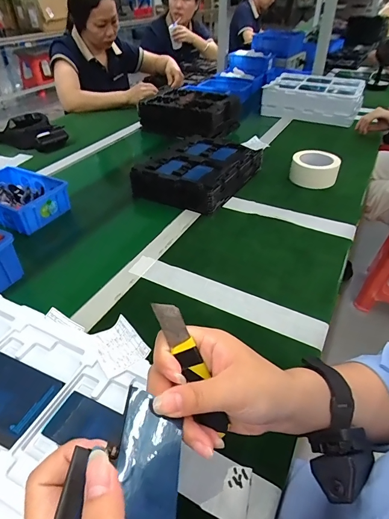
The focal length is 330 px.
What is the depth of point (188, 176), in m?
0.787
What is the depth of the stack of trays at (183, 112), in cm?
116.5
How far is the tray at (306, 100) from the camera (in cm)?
126.5
